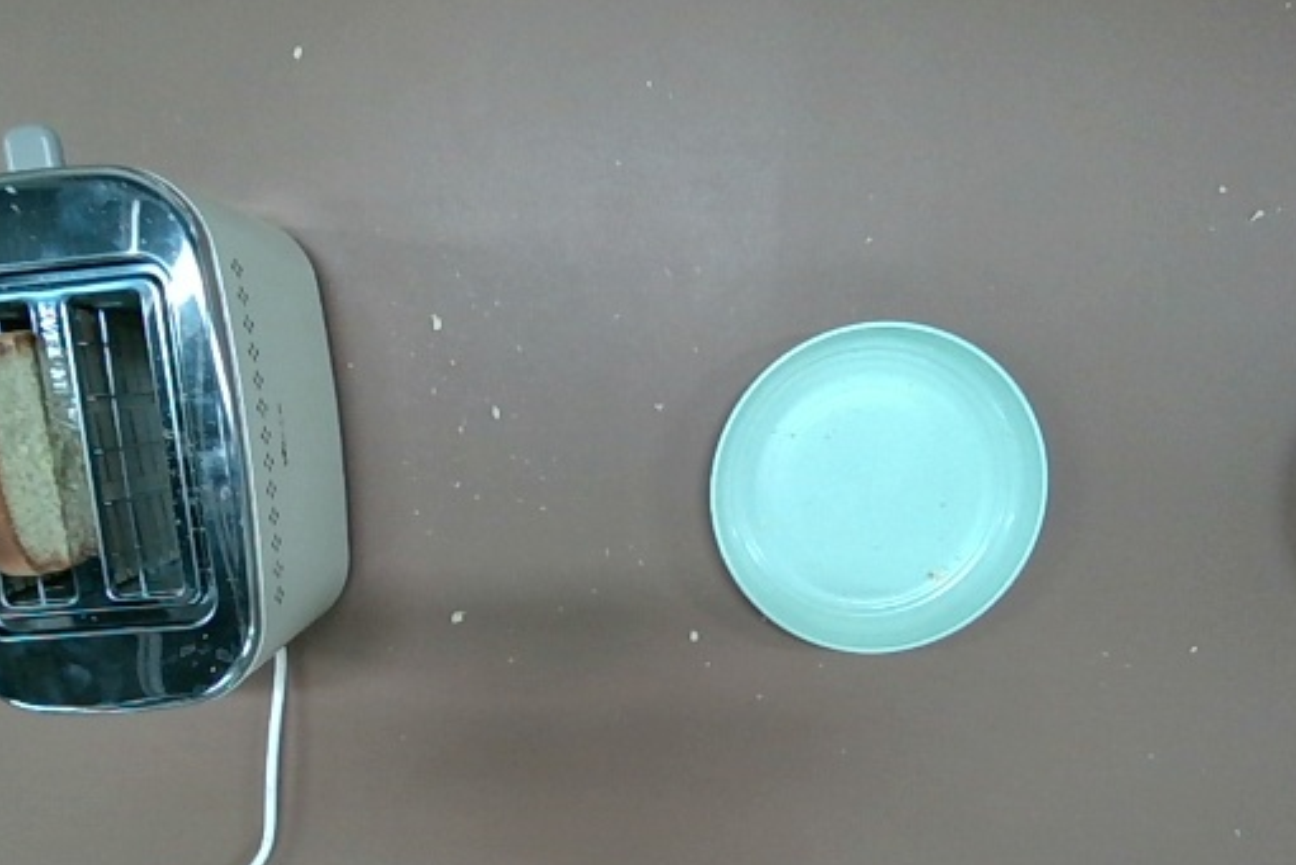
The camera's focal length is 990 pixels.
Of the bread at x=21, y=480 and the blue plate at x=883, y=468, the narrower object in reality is the bread.
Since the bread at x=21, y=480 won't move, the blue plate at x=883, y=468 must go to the left in the image to meet it.
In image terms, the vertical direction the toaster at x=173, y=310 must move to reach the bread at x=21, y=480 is down.
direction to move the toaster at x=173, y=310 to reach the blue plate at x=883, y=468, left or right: right
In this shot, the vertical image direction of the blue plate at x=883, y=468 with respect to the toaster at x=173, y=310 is down.
